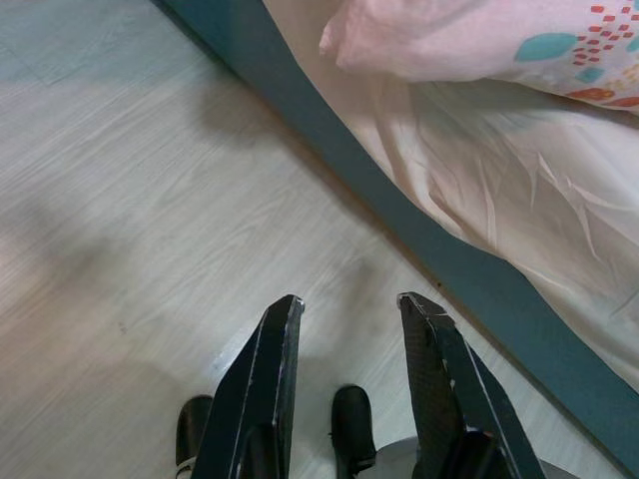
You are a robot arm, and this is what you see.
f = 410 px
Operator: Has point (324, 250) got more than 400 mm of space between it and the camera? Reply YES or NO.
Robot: YES.
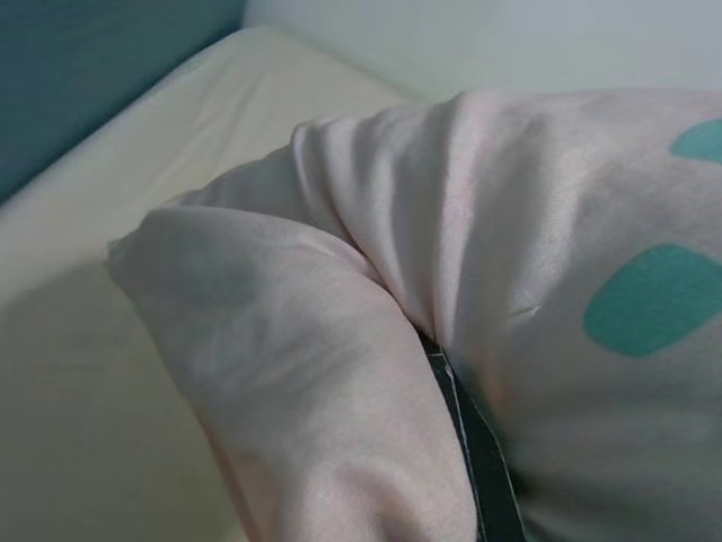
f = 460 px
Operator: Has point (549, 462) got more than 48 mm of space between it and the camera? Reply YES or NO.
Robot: YES.
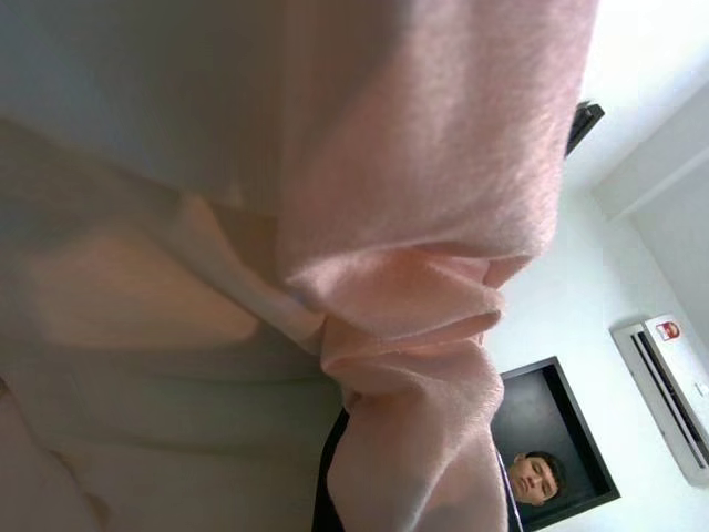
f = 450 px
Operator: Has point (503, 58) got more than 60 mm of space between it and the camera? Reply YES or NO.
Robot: YES.
